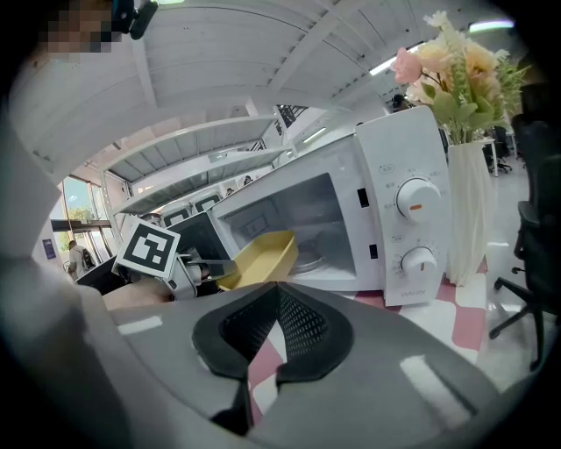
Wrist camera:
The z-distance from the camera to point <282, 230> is 21.0 in.
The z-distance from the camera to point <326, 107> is 106.5 in.
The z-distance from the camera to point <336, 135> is 149.1 in.
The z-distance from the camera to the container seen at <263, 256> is 11.7 in.
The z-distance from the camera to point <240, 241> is 14.6 in.
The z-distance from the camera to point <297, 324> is 2.8 in.
